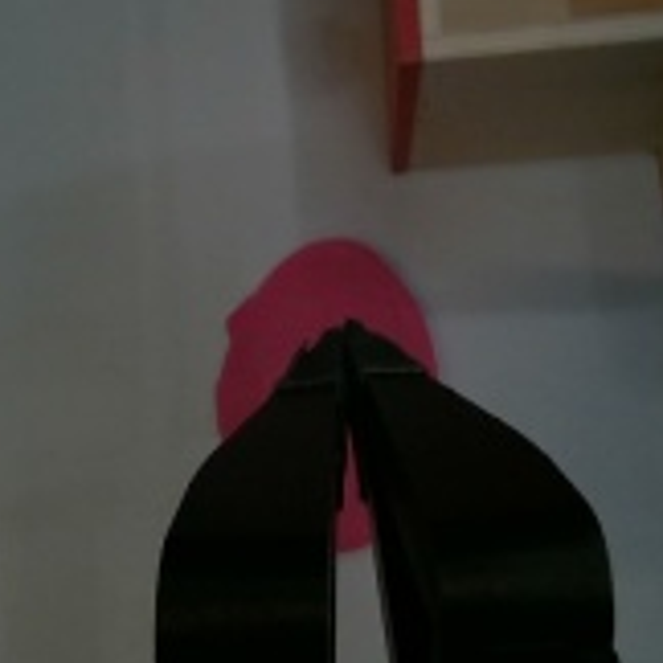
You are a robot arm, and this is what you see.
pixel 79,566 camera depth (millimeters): 249
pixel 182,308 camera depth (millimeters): 252
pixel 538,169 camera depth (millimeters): 247
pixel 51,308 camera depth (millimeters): 255
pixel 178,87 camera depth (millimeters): 257
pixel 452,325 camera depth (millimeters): 245
